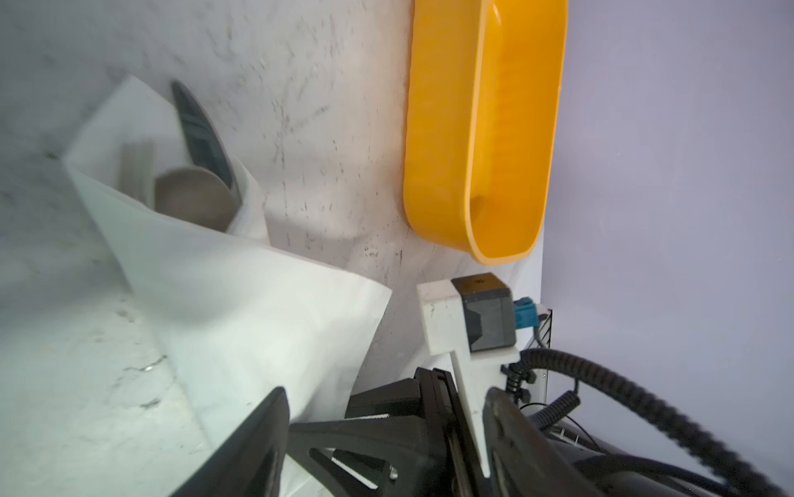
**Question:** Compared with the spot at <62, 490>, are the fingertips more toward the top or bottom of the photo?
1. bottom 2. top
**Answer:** 2.

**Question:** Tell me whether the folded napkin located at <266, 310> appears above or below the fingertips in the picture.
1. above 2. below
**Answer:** 1.

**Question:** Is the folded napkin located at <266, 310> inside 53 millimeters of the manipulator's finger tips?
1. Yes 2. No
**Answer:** 2.

